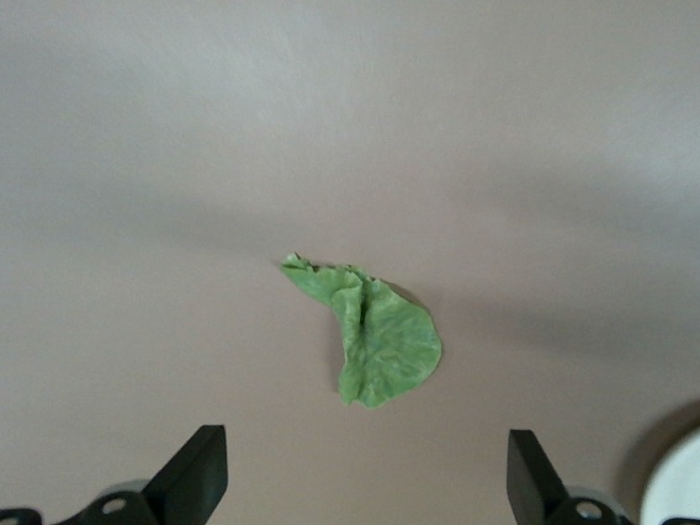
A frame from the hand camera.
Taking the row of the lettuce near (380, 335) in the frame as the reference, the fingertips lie below it.
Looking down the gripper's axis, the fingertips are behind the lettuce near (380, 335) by 22.3 cm.
